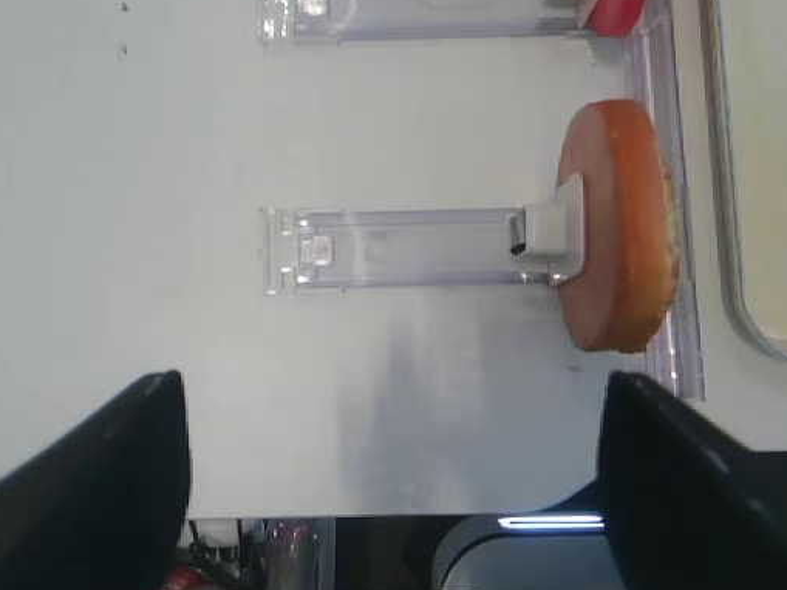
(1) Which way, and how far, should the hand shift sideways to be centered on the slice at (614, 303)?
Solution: Estimate: 74 millimetres right.
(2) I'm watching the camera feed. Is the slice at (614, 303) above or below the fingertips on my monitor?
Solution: The slice at (614, 303) appears above the fingertips in the image.
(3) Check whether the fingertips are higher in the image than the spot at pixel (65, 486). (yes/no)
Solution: Yes.
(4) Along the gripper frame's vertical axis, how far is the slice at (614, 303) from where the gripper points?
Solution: It's 43 millimetres down in the gripper's frame.
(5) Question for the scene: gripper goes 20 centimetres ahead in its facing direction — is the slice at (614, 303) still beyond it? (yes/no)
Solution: No
